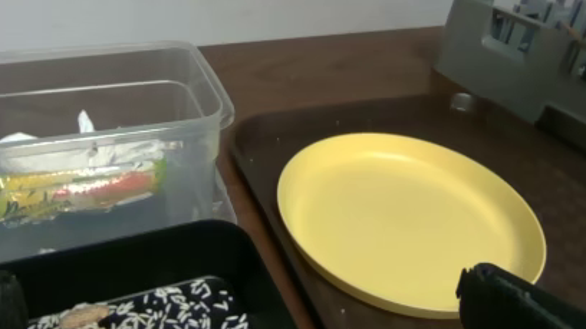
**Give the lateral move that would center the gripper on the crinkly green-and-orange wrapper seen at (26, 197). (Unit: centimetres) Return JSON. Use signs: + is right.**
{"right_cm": -11.8}

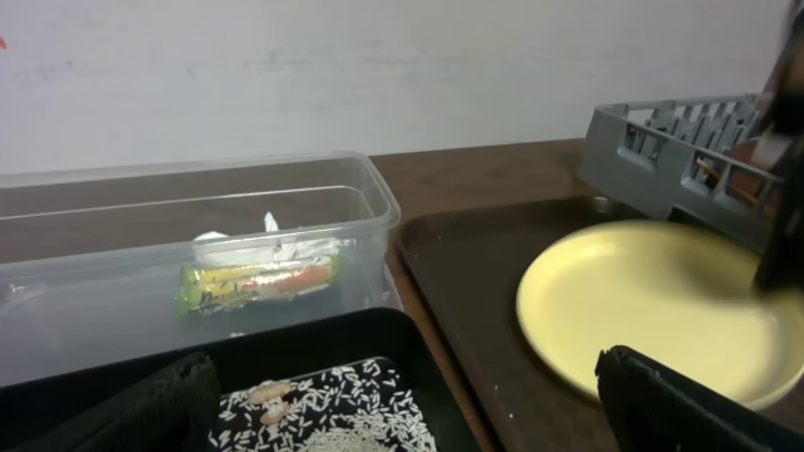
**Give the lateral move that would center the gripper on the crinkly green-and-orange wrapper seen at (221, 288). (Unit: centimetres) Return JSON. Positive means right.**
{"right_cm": -11.7}

